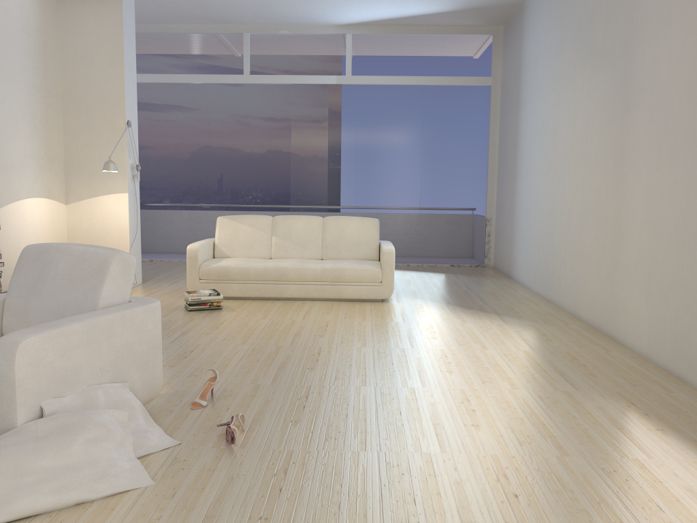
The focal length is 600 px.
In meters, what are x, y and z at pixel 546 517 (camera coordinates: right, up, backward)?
(0.70, -0.91, -2.14)

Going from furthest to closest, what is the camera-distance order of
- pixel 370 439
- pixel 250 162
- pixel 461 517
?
pixel 250 162 > pixel 370 439 > pixel 461 517

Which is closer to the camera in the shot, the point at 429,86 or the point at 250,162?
the point at 429,86

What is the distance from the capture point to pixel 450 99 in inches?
358

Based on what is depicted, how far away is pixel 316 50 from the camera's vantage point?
10.2m

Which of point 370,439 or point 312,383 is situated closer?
point 370,439

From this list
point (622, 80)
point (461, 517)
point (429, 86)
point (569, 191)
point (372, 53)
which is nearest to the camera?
point (461, 517)

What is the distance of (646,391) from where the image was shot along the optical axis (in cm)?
353

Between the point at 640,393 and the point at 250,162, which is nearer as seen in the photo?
the point at 640,393

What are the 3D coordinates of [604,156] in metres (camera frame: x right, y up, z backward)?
(2.14, 0.88, -5.05)

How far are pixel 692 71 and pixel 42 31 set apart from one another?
5.99 m

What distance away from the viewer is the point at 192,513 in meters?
2.14

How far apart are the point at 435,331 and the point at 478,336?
354mm

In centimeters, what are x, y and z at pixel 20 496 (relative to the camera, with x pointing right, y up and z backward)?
(-113, -81, -208)

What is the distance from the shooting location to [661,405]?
10.8ft

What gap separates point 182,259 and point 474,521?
8.16m

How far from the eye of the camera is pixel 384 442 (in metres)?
2.76

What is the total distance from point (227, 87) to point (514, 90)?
813 centimetres

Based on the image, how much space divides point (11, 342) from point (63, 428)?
0.38m

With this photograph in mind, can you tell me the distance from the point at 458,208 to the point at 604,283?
4.41m

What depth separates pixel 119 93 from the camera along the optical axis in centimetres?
665

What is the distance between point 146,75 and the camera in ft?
30.0

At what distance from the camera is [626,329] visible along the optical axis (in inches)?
180
